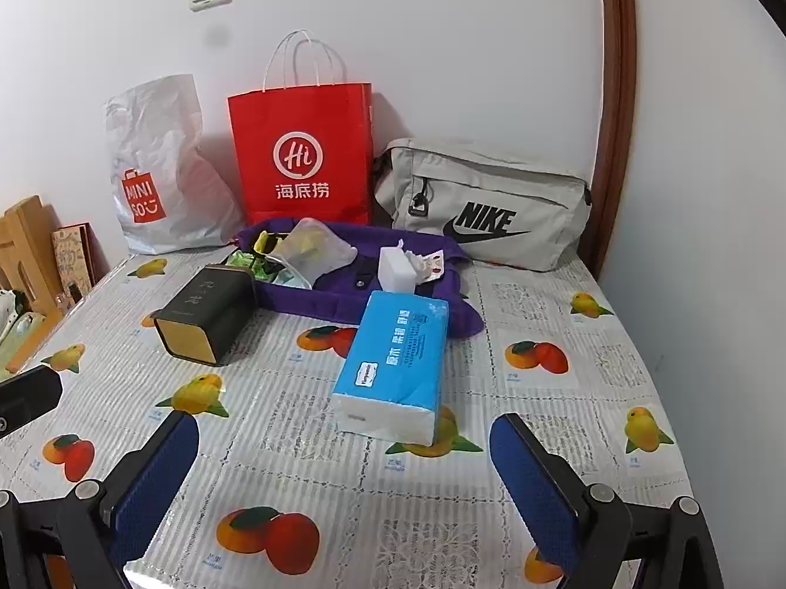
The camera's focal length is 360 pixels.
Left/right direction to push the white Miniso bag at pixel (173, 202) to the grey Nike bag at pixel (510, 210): right.
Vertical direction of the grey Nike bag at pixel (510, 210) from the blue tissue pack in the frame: up
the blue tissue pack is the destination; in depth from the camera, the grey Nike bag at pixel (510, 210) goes closer
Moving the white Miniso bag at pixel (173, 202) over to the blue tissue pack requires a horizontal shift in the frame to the right.
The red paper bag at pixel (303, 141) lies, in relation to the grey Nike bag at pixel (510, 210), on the left side of it in the image.
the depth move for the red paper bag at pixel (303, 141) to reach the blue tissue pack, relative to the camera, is closer
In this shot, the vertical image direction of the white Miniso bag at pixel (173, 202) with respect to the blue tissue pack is up.
